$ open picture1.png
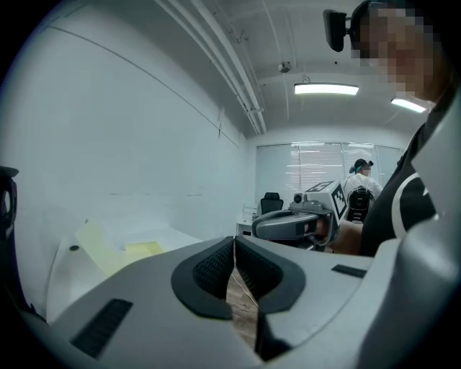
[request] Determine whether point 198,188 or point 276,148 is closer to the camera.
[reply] point 198,188
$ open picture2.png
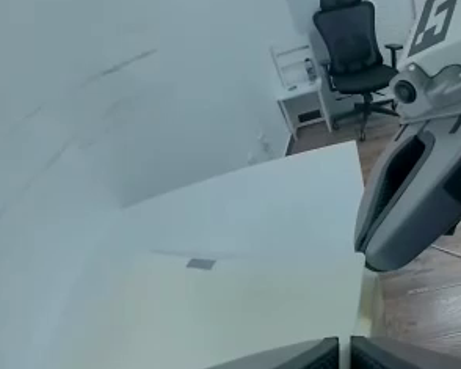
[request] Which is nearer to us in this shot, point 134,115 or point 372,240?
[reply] point 372,240
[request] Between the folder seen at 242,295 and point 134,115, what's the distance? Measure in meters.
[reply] about 0.75m
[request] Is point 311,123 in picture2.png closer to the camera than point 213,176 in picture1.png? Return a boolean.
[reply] false
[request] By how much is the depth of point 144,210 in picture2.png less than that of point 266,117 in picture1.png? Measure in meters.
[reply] 2.18m
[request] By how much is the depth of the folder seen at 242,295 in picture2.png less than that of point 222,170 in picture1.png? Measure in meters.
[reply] 1.71m
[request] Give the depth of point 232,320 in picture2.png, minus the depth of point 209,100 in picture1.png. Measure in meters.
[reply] -1.31m
